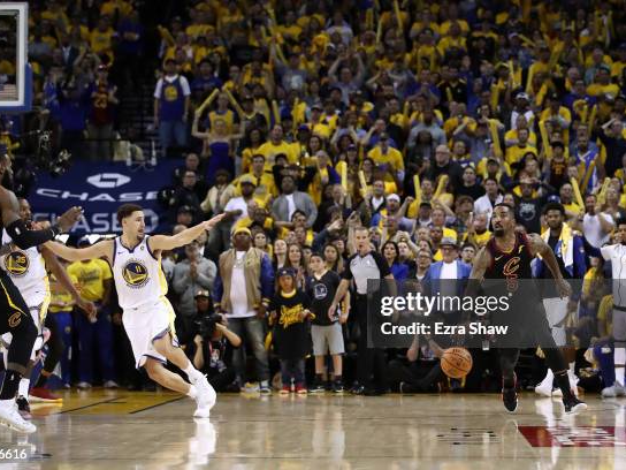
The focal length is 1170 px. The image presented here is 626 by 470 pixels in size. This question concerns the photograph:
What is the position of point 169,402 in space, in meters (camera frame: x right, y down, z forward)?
(-1.74, 2.03, 14.21)

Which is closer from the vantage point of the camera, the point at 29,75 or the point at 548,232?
the point at 29,75

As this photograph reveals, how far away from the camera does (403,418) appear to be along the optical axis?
469 inches

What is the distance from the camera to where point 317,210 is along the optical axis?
60.0ft

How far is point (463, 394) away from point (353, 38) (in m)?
9.22

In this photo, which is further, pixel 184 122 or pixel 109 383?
pixel 184 122

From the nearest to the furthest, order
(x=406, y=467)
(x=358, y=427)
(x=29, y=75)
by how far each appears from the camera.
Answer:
(x=406, y=467), (x=358, y=427), (x=29, y=75)

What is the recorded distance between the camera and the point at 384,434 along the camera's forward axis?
10396 mm

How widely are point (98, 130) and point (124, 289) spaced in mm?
10352

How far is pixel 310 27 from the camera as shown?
22.8 m

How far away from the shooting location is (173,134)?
21.1m

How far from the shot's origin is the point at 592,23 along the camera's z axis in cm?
2308

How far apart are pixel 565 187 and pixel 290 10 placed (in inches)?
331

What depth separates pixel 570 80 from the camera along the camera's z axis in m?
21.0

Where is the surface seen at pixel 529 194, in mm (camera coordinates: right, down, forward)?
(3205, -604, 17354)

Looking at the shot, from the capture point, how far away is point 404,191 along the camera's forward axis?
61.6ft

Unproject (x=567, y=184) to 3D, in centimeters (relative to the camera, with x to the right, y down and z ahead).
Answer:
(381, -75, 1755)

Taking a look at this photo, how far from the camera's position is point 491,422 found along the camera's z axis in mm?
11530

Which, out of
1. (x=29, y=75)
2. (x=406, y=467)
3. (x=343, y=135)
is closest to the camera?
(x=406, y=467)

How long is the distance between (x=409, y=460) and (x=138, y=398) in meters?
7.04

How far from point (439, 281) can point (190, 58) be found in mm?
8588

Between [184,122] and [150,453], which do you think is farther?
[184,122]

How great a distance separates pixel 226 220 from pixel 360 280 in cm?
309
